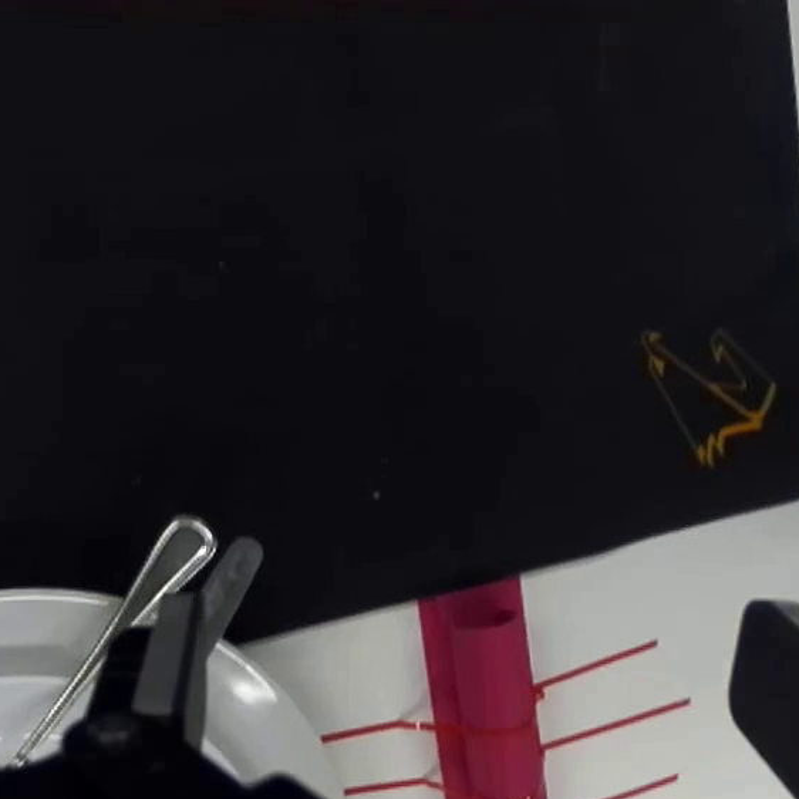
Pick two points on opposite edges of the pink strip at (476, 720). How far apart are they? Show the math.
Actual span ~ 3.9 cm
Edge pixels: (437, 726), (533, 713)
Apparent span = sqrt((533 - 437)**2 + (726 - 713)**2) = 97 px
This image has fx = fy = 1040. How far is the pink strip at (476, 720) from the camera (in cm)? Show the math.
Depth = focal length * actual span / apparent span = 1040 * 3.9 / 97 = 41.8 cm
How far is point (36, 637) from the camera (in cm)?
35.3
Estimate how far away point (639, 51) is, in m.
0.377
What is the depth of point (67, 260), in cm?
35.4
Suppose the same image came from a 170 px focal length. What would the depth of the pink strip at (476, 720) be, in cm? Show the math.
Depth = focal length * actual span / apparent span = 170 * 3.9 / 97 = 6.8 cm
